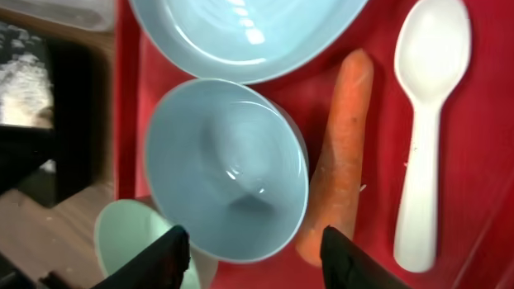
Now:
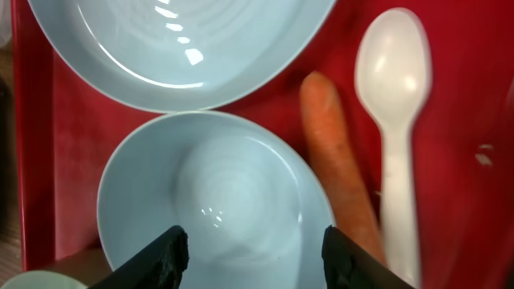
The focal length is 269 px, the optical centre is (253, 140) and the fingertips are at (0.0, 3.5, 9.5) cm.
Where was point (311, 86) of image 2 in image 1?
[352, 62]
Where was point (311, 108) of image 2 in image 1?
[344, 81]
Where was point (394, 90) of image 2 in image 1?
[429, 68]
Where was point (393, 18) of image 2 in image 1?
out of view
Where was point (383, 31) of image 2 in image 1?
[424, 11]
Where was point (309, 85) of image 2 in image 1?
[350, 61]
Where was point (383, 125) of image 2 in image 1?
[415, 102]
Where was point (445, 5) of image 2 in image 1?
out of view
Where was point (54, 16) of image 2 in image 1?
[145, 3]
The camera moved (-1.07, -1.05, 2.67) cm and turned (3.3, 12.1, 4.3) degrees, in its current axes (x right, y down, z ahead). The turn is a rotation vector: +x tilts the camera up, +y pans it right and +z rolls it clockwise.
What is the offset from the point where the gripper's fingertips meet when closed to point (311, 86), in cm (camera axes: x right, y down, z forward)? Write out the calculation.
Same point in image 1: (352, 62)
Lens distortion: small
Corrected for the turn = (352, 62) rotated by (-3.3, -12.1, -4.3) degrees = (285, 77)
Disparity in x = 285 − 311 = -26 px
Pixels from centre = 285 − 253 = 32 px
Depth = (focal length × move right − pixels from centre × move ahead) / disparity = (269 × (-1.07) − 32 × 2.67) / (-26) = (-287.83 − 85.44) / (-26) = -373.27 / (-26) = 14.4 cm
Right of the camera = (x − centre x) × depth / focal length = (311 − 253) × 14.4 / 269 = 3.1 cm
Down from the camera = (y − centre y) × depth / focal length = (86 − 140) × 14.4 / 269 = -2.9 cm
From the fingertips = (right, down, depth) − fingertips = (3.1, -2.9, 14.4) − (0.0, 3.5, 9.5) = (3.1, -6.4, 4.9) cm
If I closed now, would that point be between the fingertips? no
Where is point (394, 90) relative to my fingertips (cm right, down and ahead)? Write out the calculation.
Same point in image 1: (429, 68)
Lens distortion: small
Corrected for the turn = (429, 68) rotated by (-3.3, -12.1, -4.3) degrees = (351, 81)
Disparity in x = 351 − 394 = -43 px
Pixels from centre = 351 − 253 = 98 px
Depth = (focal length × move right − pixels from centre × move ahead) / disparity = (269 × (-1.07) − 98 × 2.67) / (-43) = (-287.83 − 261.66) / (-43) = -549.49 / (-43) = 12.8 cm
Right of the camera = (x − centre x) × depth / focal length = (394 − 253) × 12.8 / 269 = 6.7 cm
Down from the camera = (y − centre y) × depth / focal length = (90 − 140) × 12.8 / 269 = -2.4 cm
From the fingertips = (right, down, depth) − fingertips = (6.7, -2.4, 12.8) − (0.0, 3.5, 9.5) = (6.7, -5.9, 3.3) cm
If I closed now, would that point be between the fingertips? no
